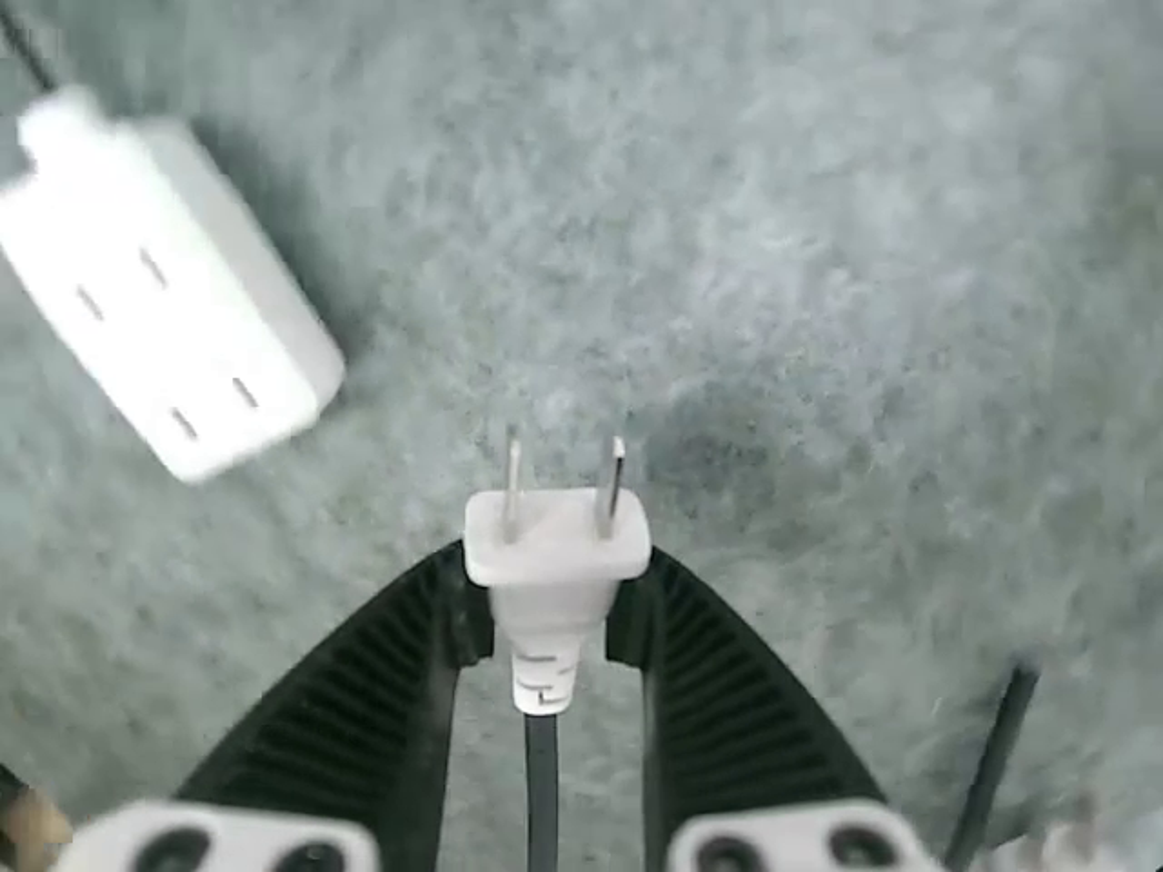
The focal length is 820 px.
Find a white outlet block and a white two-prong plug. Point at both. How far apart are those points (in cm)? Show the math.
White outlet block: at (162, 300), depth ≈ 12.2 cm
White two-prong plug: at (555, 531), depth ≈ 12.0 cm
Difference in the image plane ≈ 6.8 cm
Depth difference = 12.2 - 12.0 = 0.2 cm
Distance = sqrt(difference in the image plane^2 + depth difference^2) = sqrt(6.8^2 + 0.2^2) = 6.8 cm
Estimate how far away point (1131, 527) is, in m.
0.162
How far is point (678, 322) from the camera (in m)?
0.143
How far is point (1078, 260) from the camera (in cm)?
13.9
